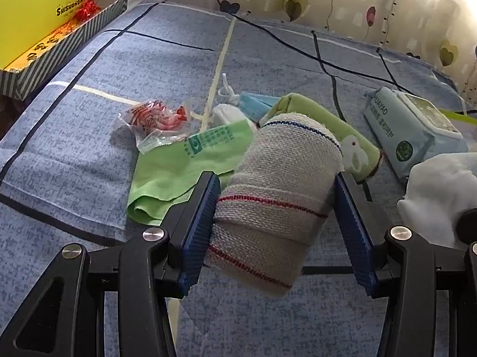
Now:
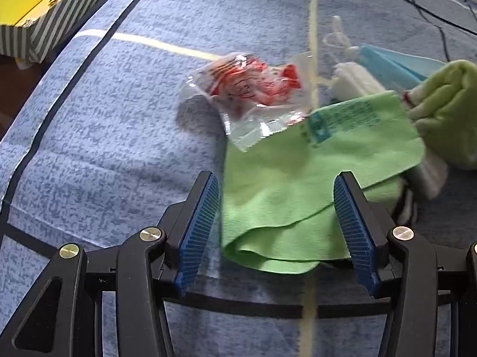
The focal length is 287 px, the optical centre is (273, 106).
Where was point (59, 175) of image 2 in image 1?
[36, 165]
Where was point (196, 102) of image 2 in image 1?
[123, 131]
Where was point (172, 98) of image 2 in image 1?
[108, 128]
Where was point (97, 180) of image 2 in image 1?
[58, 169]
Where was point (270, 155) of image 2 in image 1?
[164, 162]
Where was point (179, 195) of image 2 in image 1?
[106, 183]
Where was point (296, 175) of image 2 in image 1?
[179, 174]
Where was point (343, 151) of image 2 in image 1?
[209, 158]
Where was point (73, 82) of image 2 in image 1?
[47, 113]
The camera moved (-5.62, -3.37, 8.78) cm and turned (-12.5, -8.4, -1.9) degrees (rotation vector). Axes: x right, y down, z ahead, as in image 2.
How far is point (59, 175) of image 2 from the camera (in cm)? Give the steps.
In image 1: (36, 165)
Lens distortion: too large to triangulate
Depth by eye ≈ 11.6 cm
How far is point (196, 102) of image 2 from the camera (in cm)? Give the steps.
In image 1: (123, 131)
Lens distortion: too large to triangulate
Depth by eye ≈ 17.1 cm
